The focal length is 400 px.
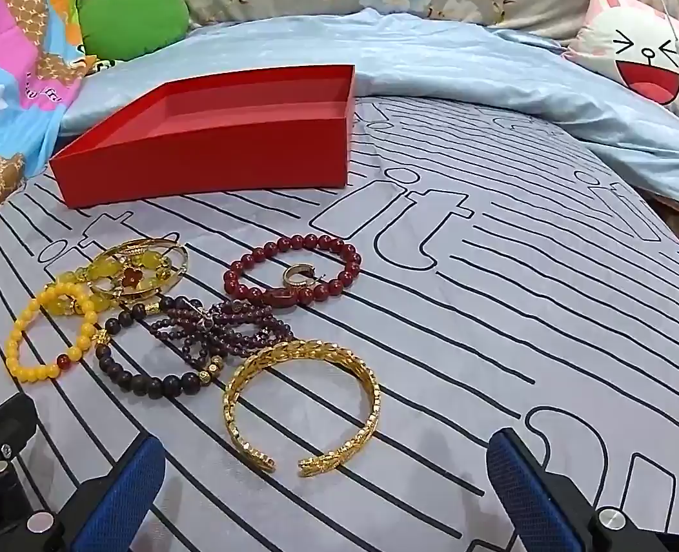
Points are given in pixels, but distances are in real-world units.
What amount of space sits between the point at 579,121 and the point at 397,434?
0.52m

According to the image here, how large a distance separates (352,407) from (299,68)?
0.41 meters

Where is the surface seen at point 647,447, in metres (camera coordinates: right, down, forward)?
(0.130, 0.066, 0.119)

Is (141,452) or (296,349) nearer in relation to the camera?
(141,452)

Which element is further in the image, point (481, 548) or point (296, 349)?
point (296, 349)

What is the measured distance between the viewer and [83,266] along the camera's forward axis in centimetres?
22.2

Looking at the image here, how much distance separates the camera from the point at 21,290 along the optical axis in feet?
0.68

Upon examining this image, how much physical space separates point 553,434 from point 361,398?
0.257 feet

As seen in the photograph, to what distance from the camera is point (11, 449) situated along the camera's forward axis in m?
0.10

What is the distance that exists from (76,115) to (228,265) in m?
0.45

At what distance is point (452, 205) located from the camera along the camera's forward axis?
0.838ft

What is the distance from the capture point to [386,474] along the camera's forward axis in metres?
0.12

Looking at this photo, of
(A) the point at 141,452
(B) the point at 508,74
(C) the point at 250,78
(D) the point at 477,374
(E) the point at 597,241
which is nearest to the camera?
(A) the point at 141,452

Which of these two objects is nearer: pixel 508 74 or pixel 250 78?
pixel 250 78

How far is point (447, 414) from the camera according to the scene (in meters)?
0.14

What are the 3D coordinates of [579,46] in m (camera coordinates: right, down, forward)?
(0.661, -0.660, 0.829)

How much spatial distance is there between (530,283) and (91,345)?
229mm

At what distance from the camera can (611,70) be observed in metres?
0.77

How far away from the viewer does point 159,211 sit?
0.869ft

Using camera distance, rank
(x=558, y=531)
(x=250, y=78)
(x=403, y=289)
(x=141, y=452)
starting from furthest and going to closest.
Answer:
(x=250, y=78), (x=403, y=289), (x=141, y=452), (x=558, y=531)

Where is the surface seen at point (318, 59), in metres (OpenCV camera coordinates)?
(-0.028, -0.322, 0.530)

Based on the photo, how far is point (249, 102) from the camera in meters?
0.45

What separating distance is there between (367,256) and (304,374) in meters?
0.08
